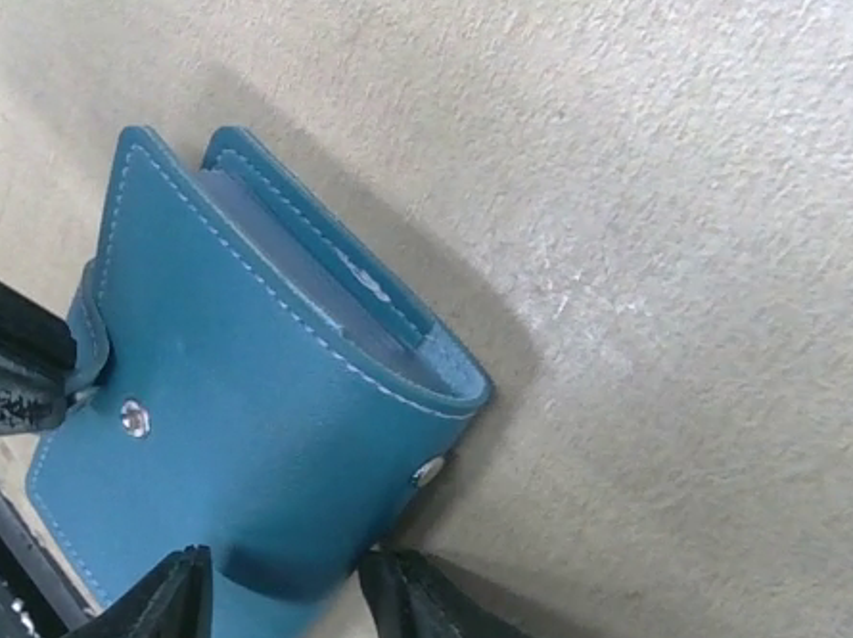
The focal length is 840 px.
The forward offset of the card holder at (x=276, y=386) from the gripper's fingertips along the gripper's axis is 0.5 in.
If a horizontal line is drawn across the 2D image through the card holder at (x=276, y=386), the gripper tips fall below it.
